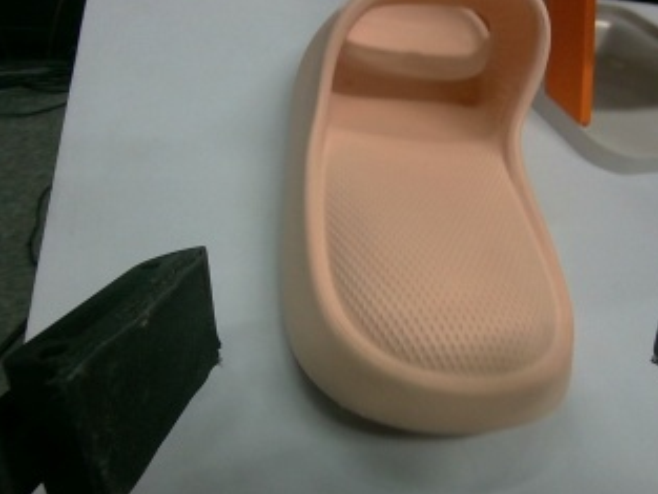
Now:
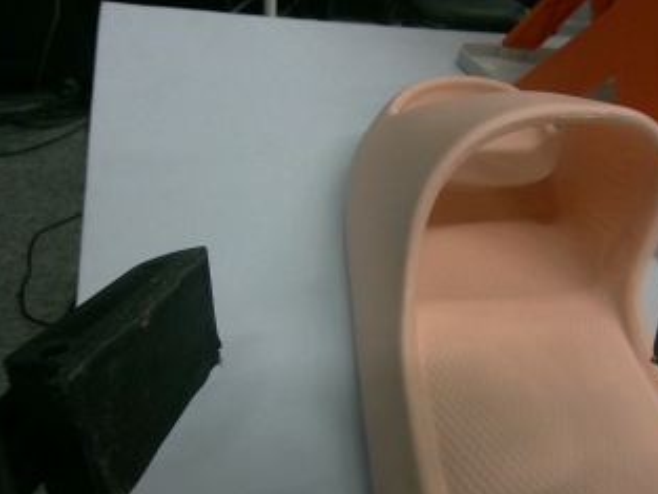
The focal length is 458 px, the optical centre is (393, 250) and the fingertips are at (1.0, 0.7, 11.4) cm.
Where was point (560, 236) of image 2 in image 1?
[476, 112]
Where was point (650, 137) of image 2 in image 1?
[528, 1]
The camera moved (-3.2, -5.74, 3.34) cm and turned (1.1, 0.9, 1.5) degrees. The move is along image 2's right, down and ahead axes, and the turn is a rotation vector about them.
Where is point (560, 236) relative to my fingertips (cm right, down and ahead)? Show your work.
Same point in image 1: (476, 112)
Lens distortion: small
Corrected for the turn = (476, 112) rotated by (-1.1, -0.9, -1.5) degrees = (465, 120)
Disparity in y = 120 - 236 = -116 px
Pixels from centre = 120 - 250 = -130 px
Depth = (focal length · move down - pixels from centre · move ahead) / disparity = (458 · (-5.74) - (-130) · 3.34) / (-116) = (-2628.92 - (-434.2)) / (-116) = -2194.72 / (-116) = 18.9 cm
Right of the camera = (x - centre x) · depth / focal length = (560 - 393) · 18.9 / 458 = 6.9 cm
Down from the camera = (y - centre y) · depth / focal length = (236 - 250) · 18.9 / 458 = -0.6 cm
From the fingertips = (right, down, depth) - fingertips = (6.9, -0.6, 18.9) - (1.0, 0.7, 11.4) = (5.9, -1.3, 7.5) cm
Between the fingers? no
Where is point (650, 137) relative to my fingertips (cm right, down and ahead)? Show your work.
Same point in image 1: (528, 1)
Lens distortion: small
Corrected for the turn = (528, 1) rotated by (-1.1, -0.9, -1.5) degrees = (513, 10)
Disparity in x = 513 - 650 = -137 px
Pixels from centre = 513 - 393 = 120 px
Depth = (focal length · move right - pixels from centre · move ahead) / disparity = (458 · (-3.2) - 120 · 3.34) / (-137) = (-1465.6 - 400.8) / (-137) = -1866.4 / (-137) = 13.6 cm
Right of the camera = (x - centre x) · depth / focal length = (650 - 393) · 13.6 / 458 = 7.6 cm
Down from the camera = (y - centre y) · depth / focal length = (137 - 250) · 13.6 / 458 = -3.4 cm
From the fingertips = (right, down, depth) - fingertips = (7.6, -3.4, 13.6) - (1.0, 0.7, 11.4) = (6.6, -4.1, 2.2) cm
Between the fingers? no
